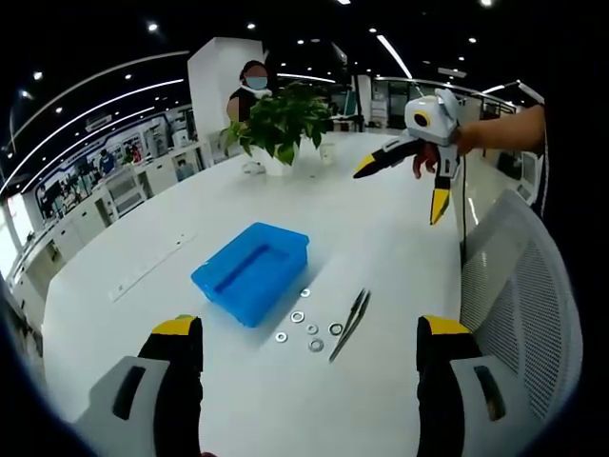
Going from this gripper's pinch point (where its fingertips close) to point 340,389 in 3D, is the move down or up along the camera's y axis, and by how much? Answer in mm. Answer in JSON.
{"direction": "down", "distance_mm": 122}

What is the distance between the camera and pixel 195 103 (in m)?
2.411

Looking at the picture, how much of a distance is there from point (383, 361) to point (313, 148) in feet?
3.627

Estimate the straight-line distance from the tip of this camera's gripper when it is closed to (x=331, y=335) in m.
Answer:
0.144

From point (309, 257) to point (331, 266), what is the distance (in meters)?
0.045

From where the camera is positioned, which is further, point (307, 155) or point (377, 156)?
point (307, 155)

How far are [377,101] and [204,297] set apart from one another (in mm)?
6405

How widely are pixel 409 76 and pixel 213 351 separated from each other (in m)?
6.640

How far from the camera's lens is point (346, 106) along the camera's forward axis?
148.7 cm

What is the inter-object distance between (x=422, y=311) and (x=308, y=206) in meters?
0.372

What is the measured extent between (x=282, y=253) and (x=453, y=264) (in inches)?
12.86

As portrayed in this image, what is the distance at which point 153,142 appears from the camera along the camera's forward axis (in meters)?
2.115

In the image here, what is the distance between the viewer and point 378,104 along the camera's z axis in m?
4.898

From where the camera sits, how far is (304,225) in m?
0.450

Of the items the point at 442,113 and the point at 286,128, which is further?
the point at 286,128

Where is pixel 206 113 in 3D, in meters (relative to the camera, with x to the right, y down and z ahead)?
(-1.581, -1.774, 2.443)

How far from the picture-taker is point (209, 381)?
0.175 m

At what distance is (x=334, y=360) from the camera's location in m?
0.203

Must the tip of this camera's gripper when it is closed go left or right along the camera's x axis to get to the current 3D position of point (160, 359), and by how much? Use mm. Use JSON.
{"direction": "left", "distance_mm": 64}

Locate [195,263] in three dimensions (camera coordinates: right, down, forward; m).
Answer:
(-0.234, 0.072, 0.366)

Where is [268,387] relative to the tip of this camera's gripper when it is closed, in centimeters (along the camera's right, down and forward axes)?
(-4.9, 12.6, 6.0)

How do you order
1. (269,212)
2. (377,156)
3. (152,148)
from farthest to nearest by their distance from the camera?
1. (152,148)
2. (269,212)
3. (377,156)

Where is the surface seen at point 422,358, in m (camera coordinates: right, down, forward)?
(0.053, 0.061, 0.068)

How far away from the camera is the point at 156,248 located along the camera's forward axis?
41.9 cm

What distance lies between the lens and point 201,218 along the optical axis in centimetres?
52.5

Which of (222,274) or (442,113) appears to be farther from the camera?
(222,274)

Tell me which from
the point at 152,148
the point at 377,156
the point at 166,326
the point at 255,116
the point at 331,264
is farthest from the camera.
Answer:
the point at 152,148
